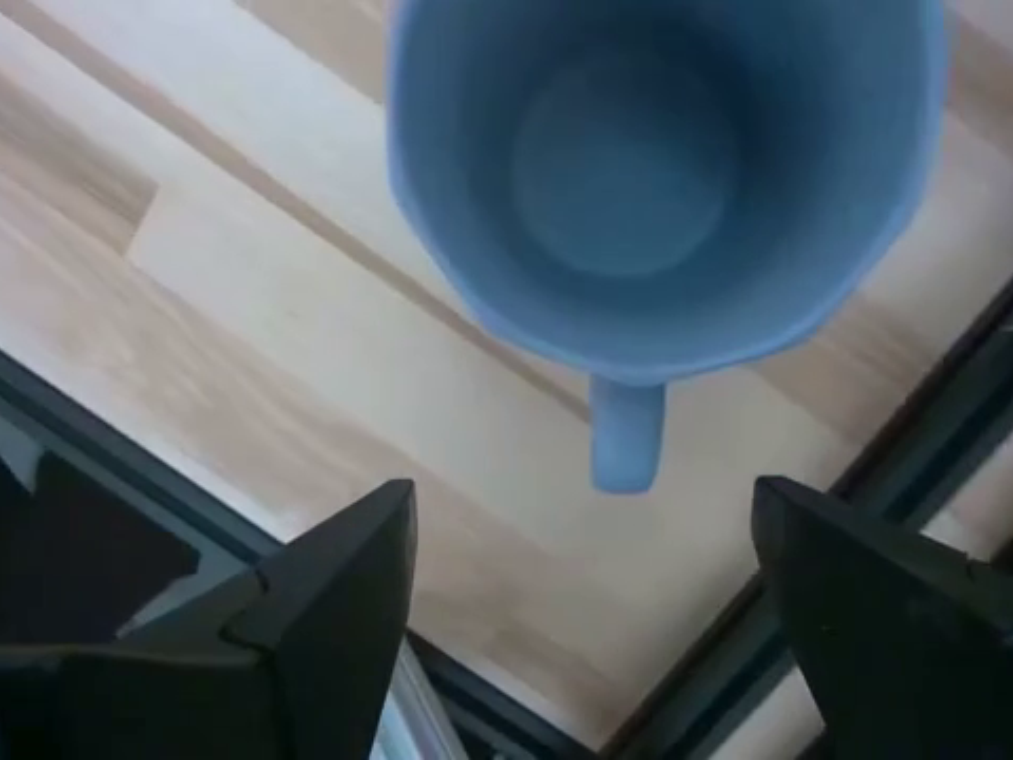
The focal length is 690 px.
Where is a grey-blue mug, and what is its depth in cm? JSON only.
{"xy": [659, 150], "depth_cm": 19.7}
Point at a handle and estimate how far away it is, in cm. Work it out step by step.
Position in the image: (627, 404)
Edge pixels: (594, 435), (661, 435)
Apparent span = 661 − 594 = 67 px
Actual span ≈ 1.3 cm
Depth = focal length × actual span / apparent span = 690 × 1.3 / 67 = 13.4 cm
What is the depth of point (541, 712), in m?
0.246
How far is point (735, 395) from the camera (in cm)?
21.3
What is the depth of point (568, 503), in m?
0.227
